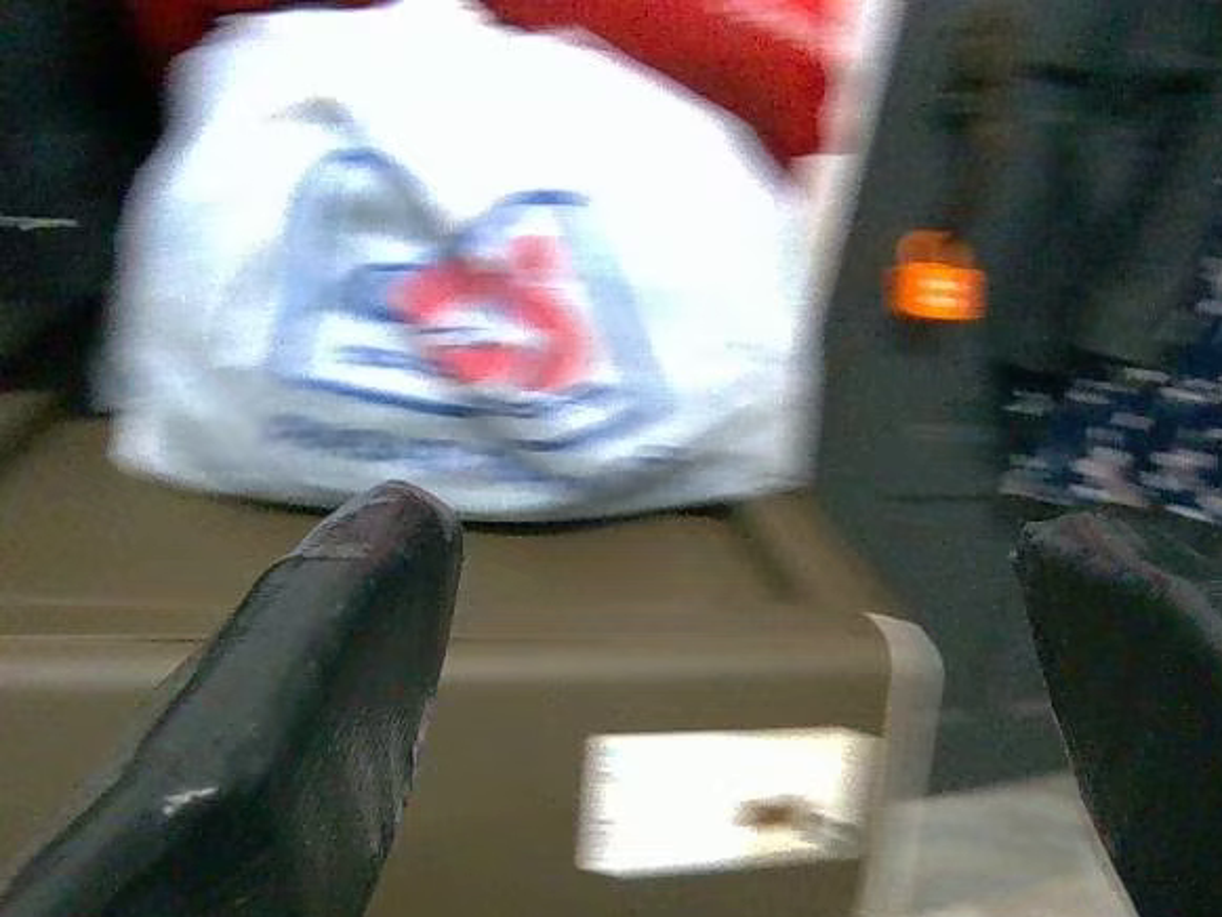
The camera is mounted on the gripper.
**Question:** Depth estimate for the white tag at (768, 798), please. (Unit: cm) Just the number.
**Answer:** 32.0

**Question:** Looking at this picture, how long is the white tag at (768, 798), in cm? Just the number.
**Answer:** 11.0

